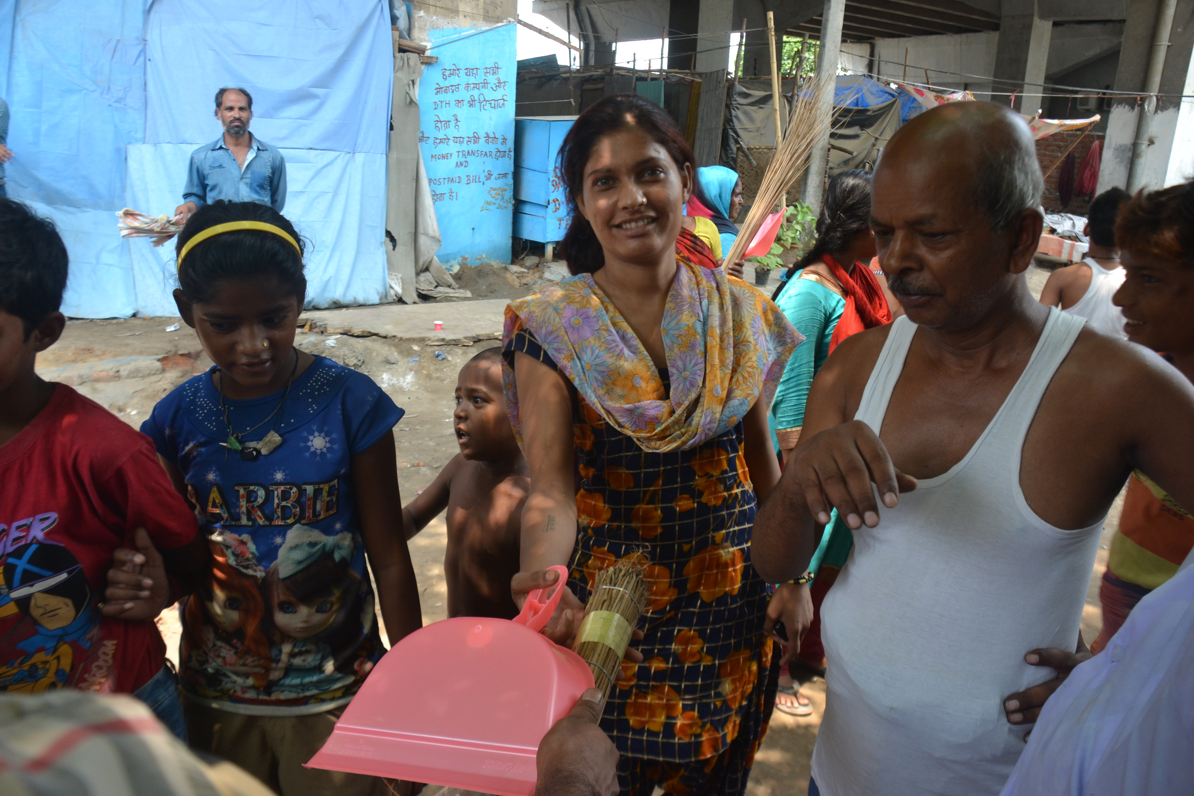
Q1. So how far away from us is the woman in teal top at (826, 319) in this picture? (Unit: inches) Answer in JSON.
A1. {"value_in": 87.7}

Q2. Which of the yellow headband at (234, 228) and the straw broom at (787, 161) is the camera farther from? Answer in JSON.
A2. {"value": "straw broom"}

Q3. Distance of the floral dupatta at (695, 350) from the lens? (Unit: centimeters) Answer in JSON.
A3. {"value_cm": 141.4}

